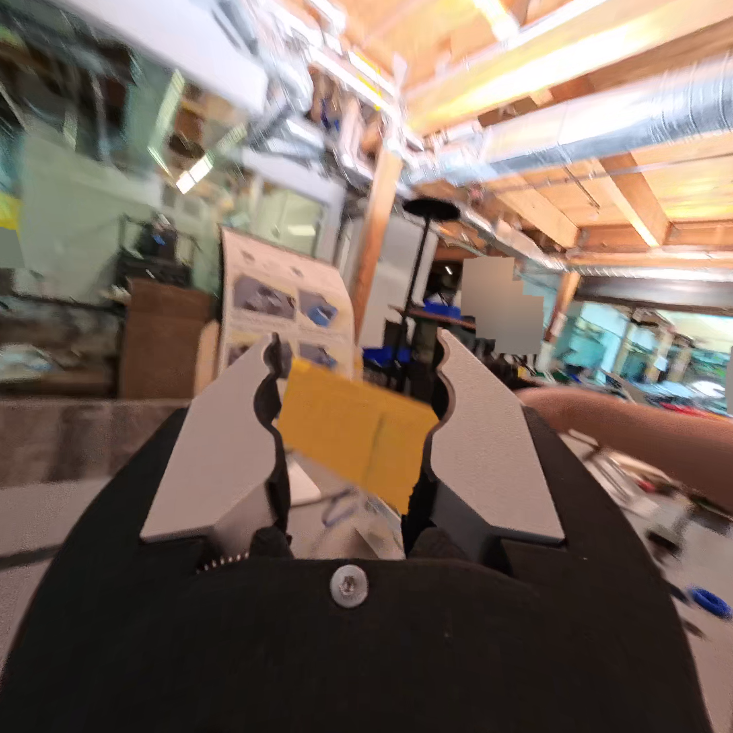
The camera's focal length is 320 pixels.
- In this picture, how far from the camera is the surface at (3, 145)?
- Maybe 4.63 m.
- Judging from the image, how far is the surface at (39, 392) from the surface at (560, 47)?
- About 4.10 m.
- What distance separates the surface at (505, 62) from the camera?
- Maybe 2.21 m.
- Check whether the surface at (560, 47) lies at a greater depth than the surface at (48, 331). Write 1 for yes and 0 for no.
- 0
- Less than 1 m between the lens and the surface at (39, 392)? Write 1 for yes and 0 for no.
- 0
- Which is nearer to the camera, would you say: the surface at (678, 441) or the surface at (425, 307)?
- The surface at (678, 441) is the nearer one.
